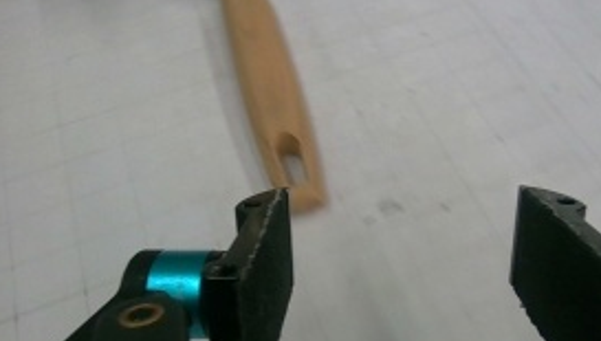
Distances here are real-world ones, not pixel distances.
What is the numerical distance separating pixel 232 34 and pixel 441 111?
96 millimetres

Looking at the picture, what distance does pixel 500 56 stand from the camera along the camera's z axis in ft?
0.701

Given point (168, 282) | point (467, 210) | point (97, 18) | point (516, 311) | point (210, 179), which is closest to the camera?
point (168, 282)

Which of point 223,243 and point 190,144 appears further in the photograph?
point 190,144

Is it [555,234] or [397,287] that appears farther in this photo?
[397,287]

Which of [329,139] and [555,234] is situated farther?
[329,139]

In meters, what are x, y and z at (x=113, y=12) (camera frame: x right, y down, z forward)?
(-0.092, -0.078, 0.256)

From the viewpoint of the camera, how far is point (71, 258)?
181 mm

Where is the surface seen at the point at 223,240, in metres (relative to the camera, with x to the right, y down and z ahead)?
(-0.028, 0.026, 0.178)

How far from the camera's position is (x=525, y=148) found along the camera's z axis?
0.607ft

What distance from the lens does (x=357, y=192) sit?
0.600ft

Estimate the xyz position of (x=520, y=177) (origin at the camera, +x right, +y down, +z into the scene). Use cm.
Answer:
(8.6, 0.2, 17.8)

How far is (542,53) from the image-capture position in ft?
0.696

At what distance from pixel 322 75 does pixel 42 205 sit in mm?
125

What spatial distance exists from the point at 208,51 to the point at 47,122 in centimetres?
7.5

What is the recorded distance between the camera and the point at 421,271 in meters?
0.162

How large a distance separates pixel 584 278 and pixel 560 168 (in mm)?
121

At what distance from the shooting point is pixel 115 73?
0.760 feet

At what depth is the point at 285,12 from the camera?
0.244 m

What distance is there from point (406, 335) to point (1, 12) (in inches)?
10.01

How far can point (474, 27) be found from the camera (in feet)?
0.741

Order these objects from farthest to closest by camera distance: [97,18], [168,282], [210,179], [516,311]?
[97,18]
[210,179]
[516,311]
[168,282]

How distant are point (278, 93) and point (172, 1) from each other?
10.2cm
